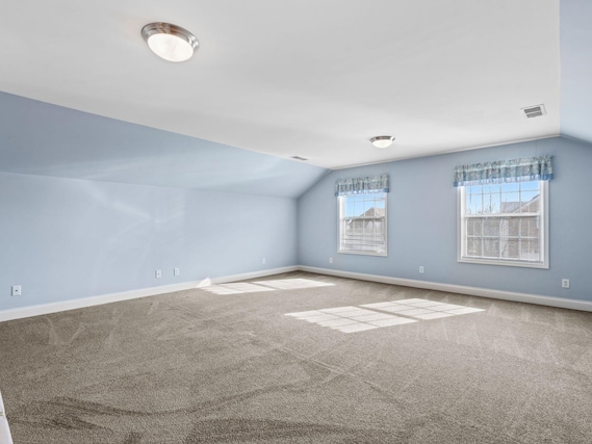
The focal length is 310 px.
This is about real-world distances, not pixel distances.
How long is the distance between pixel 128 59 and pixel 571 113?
4240mm

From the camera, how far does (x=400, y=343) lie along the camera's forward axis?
9.93 feet

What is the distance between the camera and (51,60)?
2.25m

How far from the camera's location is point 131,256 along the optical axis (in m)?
4.79

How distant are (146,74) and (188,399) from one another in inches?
98.0

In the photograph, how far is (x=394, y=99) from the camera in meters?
3.00

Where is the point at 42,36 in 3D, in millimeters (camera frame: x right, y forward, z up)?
(-1634, 1964, 1191)

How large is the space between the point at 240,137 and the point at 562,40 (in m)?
3.35

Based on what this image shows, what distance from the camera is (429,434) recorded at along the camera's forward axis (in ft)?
5.72

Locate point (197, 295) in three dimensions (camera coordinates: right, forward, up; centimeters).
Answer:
(-160, 493, -119)

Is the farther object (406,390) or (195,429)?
(406,390)

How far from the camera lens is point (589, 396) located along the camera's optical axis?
6.88ft

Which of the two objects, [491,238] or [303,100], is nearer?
[303,100]

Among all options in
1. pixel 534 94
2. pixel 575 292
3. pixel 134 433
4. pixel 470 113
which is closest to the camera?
pixel 134 433

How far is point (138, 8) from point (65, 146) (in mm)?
2643

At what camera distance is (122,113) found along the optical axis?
3.32 meters

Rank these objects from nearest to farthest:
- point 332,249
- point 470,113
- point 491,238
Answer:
point 470,113 < point 491,238 < point 332,249

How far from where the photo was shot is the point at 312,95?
2907mm

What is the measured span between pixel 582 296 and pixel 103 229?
670cm

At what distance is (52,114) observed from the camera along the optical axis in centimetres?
316

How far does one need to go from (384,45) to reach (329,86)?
71 centimetres

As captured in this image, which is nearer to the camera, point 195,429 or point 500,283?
point 195,429

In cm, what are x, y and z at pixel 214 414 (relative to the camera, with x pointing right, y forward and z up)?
(-51, 192, -121)
